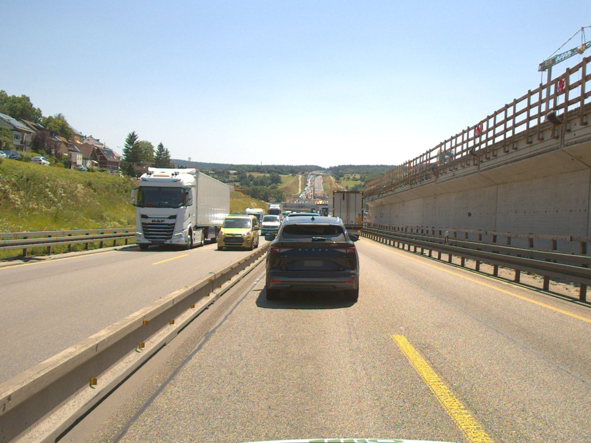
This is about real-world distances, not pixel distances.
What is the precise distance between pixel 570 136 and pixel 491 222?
1177 centimetres

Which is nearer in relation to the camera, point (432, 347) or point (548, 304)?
point (432, 347)

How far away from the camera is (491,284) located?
1492cm

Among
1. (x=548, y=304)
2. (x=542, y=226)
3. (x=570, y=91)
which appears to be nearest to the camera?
(x=548, y=304)

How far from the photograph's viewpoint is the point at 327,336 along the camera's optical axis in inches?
311

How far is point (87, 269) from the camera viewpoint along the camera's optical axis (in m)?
17.9

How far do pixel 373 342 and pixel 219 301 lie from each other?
4.58 m

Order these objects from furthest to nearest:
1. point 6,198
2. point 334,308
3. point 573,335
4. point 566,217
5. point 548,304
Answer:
1. point 6,198
2. point 566,217
3. point 548,304
4. point 334,308
5. point 573,335

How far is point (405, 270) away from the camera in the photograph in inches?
742

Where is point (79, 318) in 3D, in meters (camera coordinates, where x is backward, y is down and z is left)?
(-9.27, 1.41, 3.29)

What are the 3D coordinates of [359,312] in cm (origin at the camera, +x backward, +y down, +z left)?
(-1010, 147, -109)

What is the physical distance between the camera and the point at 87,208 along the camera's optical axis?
67447 mm

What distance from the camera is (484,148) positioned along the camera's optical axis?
94.0 ft

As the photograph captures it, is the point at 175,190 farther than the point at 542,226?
Yes

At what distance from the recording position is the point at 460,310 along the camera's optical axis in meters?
10.3

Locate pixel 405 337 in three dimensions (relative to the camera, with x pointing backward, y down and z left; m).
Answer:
(-7.90, 1.48, -1.47)

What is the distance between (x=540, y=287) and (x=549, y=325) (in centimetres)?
600

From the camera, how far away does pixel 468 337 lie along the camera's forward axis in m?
7.91

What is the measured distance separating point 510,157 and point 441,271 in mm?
8464

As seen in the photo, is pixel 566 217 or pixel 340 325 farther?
pixel 566 217

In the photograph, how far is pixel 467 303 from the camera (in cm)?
1126

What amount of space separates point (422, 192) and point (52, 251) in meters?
30.6

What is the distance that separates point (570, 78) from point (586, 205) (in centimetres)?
416
